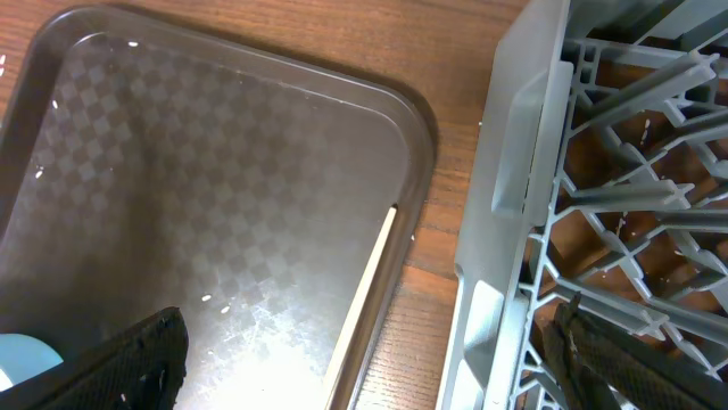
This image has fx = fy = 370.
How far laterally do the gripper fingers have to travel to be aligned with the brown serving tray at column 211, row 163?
Left: 10.6 cm
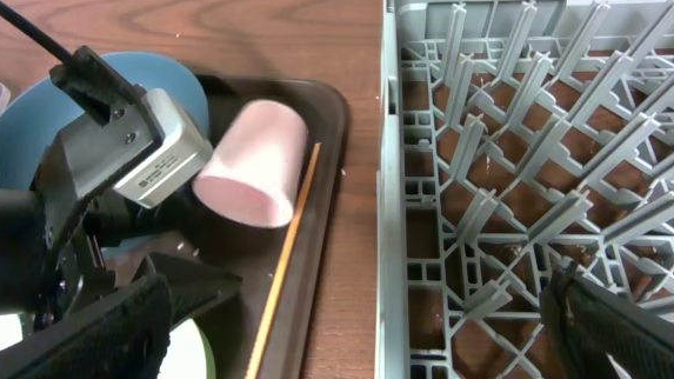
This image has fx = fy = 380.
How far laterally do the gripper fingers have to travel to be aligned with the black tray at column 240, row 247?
Left: 9.0 cm
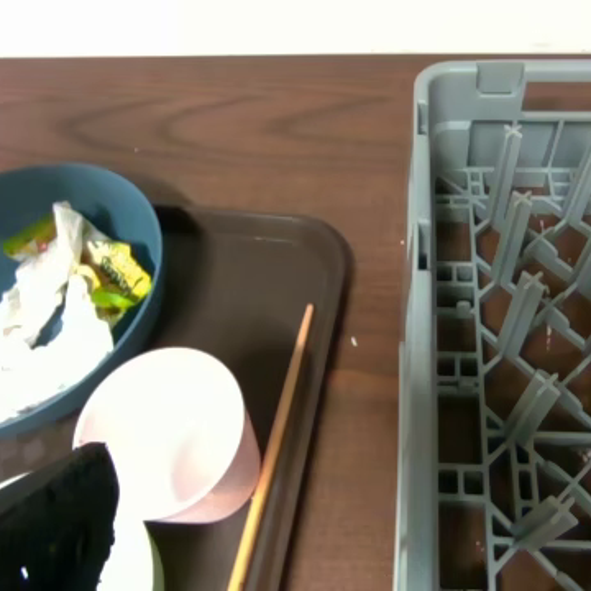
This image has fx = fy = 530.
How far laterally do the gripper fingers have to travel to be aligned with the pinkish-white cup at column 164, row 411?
Left: 9.2 cm
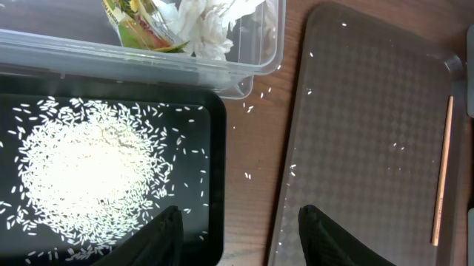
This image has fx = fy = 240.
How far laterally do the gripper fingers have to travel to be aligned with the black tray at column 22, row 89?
Left: 21.1 cm
